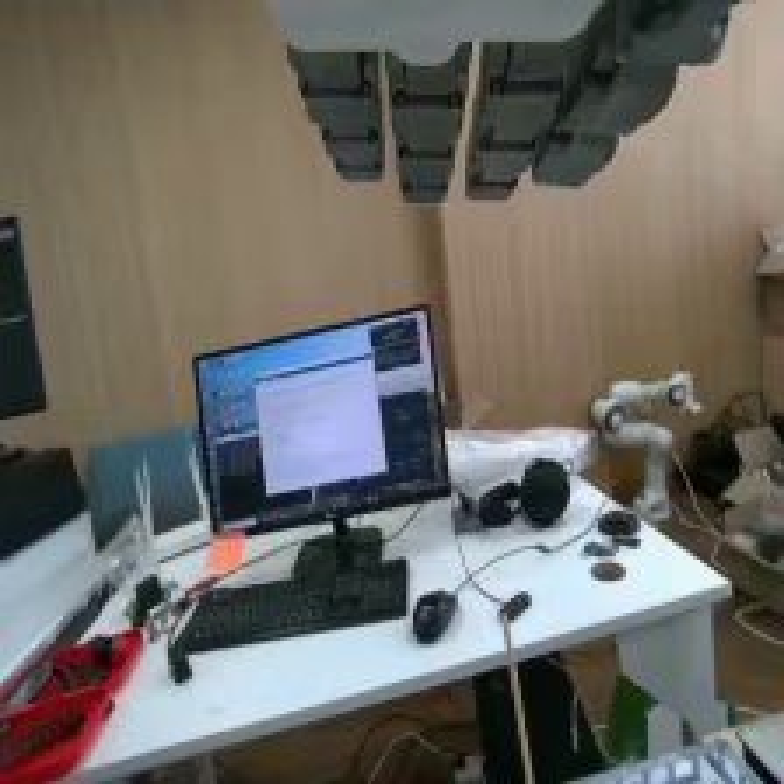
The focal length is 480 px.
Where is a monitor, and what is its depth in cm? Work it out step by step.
Location: (337, 421)
Edge pixels: (206, 449), (438, 416)
Size in pixels = sqrt((438 - 206)^2 + (449 - 416)^2) = 234 px
Actual size: about 52.6 cm
Depth = focal length * actual size / size in pixels = 480 * 52.6 / 234 = 107.9 cm
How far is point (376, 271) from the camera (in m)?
2.825
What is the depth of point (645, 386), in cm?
257.3
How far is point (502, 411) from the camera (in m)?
2.742
